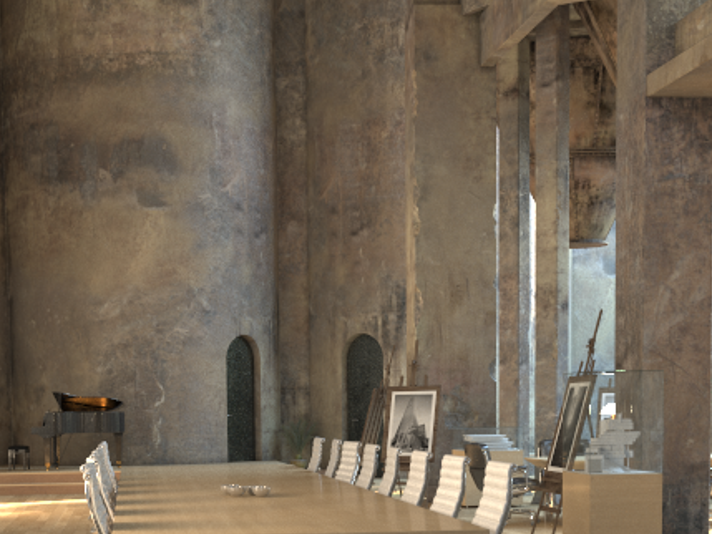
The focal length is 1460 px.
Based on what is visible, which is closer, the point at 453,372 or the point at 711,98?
the point at 711,98

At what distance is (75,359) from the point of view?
25.5 metres

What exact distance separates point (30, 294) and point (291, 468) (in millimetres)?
14474

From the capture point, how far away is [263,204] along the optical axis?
2713 centimetres

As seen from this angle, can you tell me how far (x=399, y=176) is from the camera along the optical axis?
26617 mm

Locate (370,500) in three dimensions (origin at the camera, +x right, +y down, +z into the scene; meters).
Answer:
(0.09, 1.31, 8.21)

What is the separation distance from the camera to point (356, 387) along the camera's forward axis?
26911 mm

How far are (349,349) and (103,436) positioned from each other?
15.9 feet

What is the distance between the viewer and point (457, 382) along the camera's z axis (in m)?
19.6

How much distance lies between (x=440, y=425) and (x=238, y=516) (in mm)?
12601

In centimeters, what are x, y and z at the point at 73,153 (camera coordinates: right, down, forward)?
(-490, -195, 2581)

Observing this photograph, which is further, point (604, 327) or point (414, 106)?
point (604, 327)

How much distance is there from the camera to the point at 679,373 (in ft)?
42.0

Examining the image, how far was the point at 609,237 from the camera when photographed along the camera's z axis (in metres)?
28.9

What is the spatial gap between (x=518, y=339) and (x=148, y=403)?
24.8 ft

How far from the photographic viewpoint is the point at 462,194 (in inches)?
781

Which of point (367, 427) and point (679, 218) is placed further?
point (367, 427)

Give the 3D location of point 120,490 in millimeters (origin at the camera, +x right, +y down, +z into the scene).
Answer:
(-1566, 1464, 9568)

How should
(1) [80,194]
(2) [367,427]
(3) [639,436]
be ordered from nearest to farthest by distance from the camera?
(2) [367,427] → (1) [80,194] → (3) [639,436]

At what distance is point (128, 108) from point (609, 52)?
34.0 feet

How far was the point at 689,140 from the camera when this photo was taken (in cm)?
1300

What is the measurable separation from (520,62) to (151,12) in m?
7.67

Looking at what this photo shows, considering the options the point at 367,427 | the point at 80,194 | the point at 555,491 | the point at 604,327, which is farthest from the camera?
the point at 604,327
